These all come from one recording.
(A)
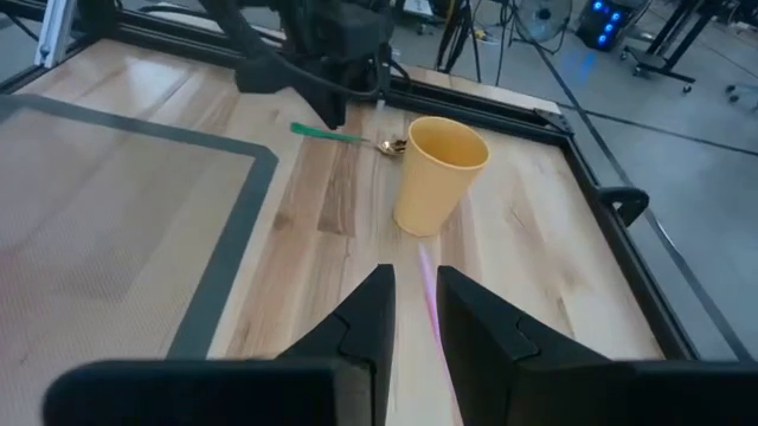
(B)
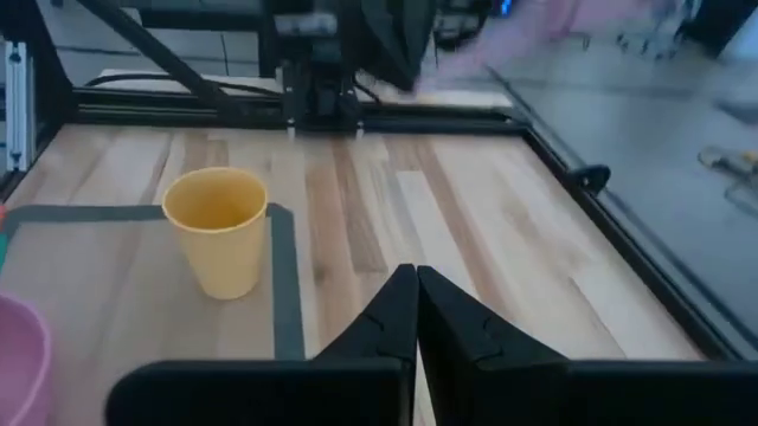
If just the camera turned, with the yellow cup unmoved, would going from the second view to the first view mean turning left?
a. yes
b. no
a.
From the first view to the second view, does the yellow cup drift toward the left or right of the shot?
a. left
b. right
a.
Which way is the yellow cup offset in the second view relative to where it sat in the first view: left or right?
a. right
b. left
b.
